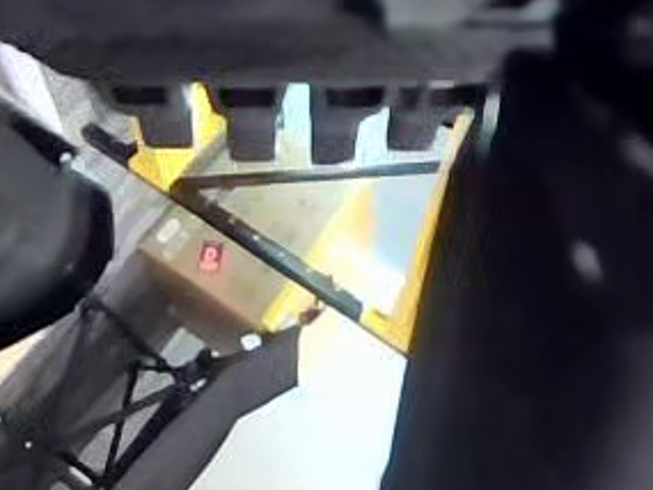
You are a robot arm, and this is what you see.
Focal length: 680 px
Which lies at the greater depth: the point at (x=269, y=122) or the point at (x=619, y=282)?
point at (x=269, y=122)
What's the distance from my viewpoint to the point at (x=65, y=257) (centimetres)? Round it. Digits only.
46
Could you estimate how far the point at (x=315, y=49) is from the camera (centimetres)? Round it. Digits only.
7
